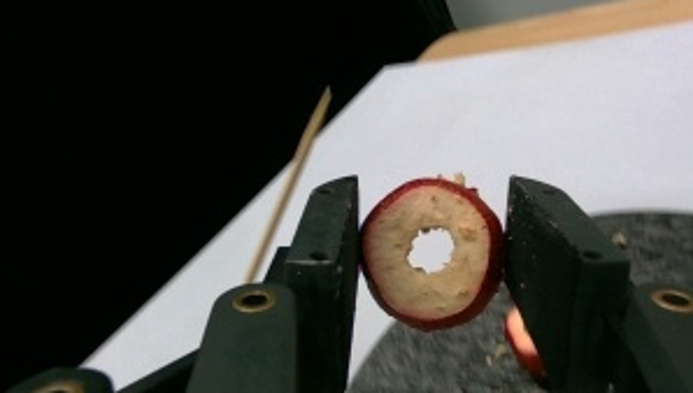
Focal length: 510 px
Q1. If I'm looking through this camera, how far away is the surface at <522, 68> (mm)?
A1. 409

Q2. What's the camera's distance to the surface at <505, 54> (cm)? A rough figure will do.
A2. 45

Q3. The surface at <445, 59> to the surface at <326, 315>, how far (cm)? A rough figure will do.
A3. 48

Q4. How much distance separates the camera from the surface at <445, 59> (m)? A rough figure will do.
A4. 0.52

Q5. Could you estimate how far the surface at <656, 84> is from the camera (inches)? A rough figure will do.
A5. 12

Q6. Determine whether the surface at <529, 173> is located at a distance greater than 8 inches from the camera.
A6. Yes.

